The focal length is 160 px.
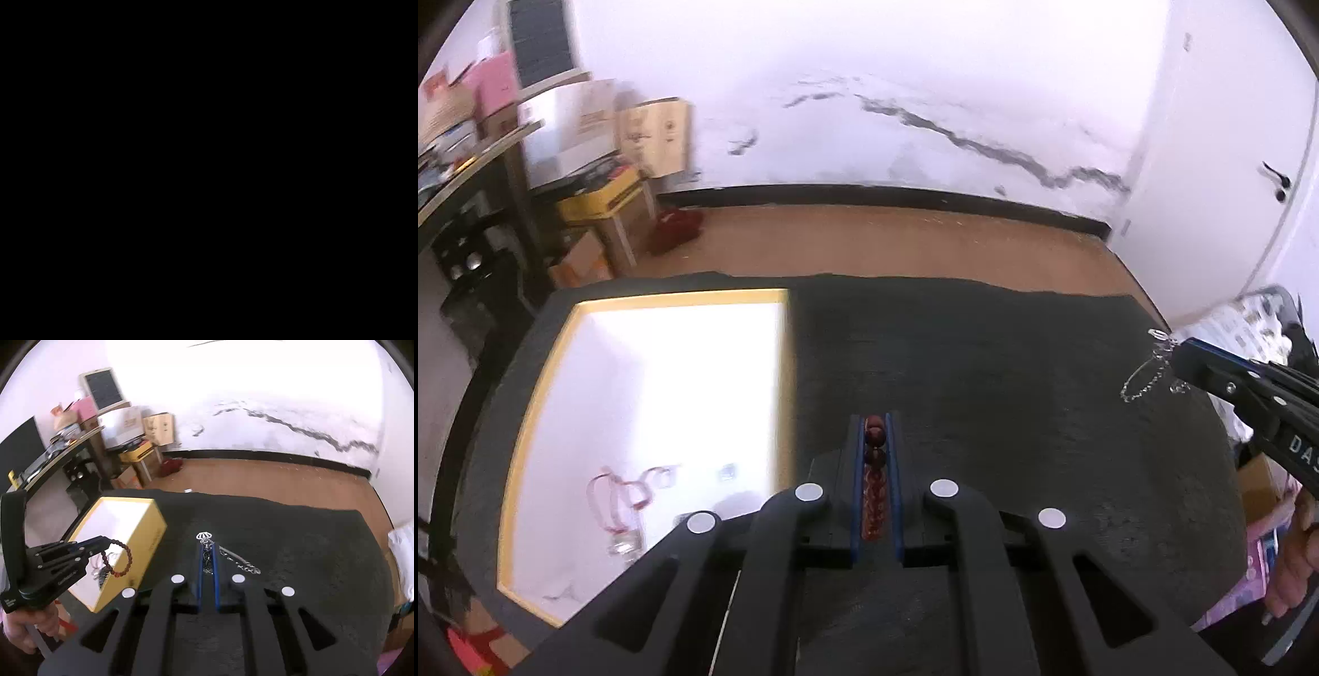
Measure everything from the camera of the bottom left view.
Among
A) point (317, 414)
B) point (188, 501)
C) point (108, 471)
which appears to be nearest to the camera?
point (188, 501)

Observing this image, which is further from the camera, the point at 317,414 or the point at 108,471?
the point at 108,471

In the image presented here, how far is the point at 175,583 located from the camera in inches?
2.96

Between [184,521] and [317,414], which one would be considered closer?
[184,521]

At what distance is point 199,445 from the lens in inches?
63.81

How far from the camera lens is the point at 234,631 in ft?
0.78

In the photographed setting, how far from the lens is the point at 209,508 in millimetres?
494

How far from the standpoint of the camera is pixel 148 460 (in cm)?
142.2

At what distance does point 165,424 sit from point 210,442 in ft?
1.67

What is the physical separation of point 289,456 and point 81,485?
1865mm

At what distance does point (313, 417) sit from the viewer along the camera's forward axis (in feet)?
3.30

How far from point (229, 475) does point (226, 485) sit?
6.33 inches

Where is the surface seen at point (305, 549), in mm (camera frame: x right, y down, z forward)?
(246, 100, 334)

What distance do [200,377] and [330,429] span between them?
1.30m

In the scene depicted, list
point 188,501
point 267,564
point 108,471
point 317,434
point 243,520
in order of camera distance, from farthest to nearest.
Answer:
point 108,471, point 317,434, point 188,501, point 243,520, point 267,564

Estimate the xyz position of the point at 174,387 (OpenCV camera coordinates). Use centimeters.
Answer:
(-33.0, -120.1, 119.5)

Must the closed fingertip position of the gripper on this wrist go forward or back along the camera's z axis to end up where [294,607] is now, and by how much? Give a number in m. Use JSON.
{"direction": "back", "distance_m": 0.075}

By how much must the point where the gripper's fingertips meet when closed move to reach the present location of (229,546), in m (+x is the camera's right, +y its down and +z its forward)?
(0.051, 0.056, 0.256)

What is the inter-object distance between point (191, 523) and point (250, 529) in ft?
0.56

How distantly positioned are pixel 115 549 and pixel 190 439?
146.9cm

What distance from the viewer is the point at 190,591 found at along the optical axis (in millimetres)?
74

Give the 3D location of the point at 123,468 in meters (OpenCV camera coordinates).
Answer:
(-0.800, -0.382, 1.315)

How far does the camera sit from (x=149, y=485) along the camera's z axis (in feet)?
4.92

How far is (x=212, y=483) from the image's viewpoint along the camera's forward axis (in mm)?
1357

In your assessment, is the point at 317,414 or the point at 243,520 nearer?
the point at 243,520

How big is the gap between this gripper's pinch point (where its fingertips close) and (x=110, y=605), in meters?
0.09

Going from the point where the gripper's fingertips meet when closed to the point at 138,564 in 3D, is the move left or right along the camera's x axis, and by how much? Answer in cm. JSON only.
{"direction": "left", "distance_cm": 16.7}
